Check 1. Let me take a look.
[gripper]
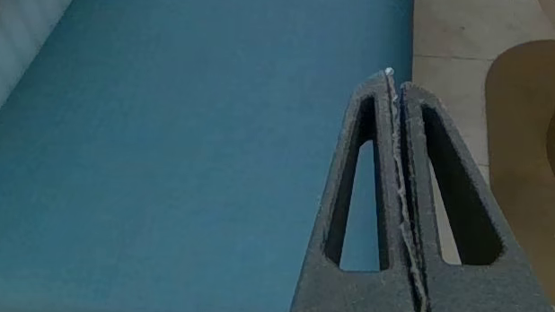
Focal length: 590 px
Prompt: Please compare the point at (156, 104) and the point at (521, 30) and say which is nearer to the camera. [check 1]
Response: The point at (156, 104).

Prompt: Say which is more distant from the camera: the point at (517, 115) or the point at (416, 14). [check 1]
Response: The point at (416, 14).

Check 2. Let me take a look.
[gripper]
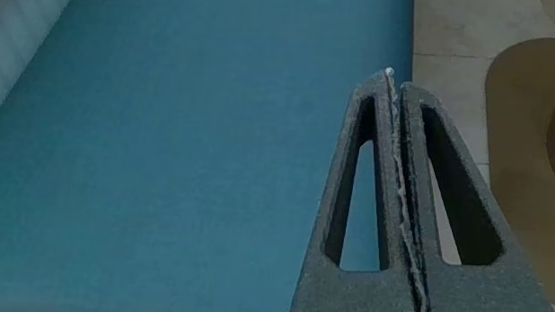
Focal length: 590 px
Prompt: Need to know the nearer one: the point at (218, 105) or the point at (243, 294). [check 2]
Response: The point at (243, 294).

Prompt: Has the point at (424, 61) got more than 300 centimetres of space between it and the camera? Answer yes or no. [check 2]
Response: No.

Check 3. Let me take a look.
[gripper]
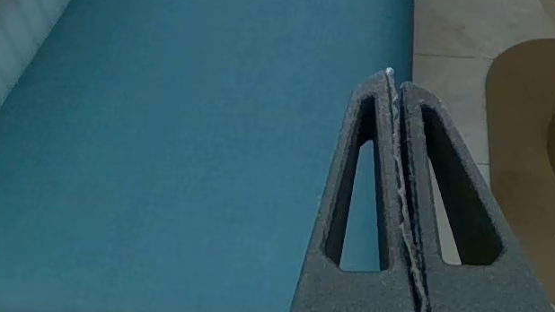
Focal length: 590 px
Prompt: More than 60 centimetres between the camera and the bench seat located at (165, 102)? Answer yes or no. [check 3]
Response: Yes.

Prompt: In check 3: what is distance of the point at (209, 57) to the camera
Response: 82.5 centimetres.

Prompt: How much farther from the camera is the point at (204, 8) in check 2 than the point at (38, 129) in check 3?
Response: 11.7 centimetres.

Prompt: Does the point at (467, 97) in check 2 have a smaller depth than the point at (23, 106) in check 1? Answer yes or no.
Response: No.

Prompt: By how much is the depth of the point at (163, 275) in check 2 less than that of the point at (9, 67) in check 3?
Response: 19.5 centimetres.

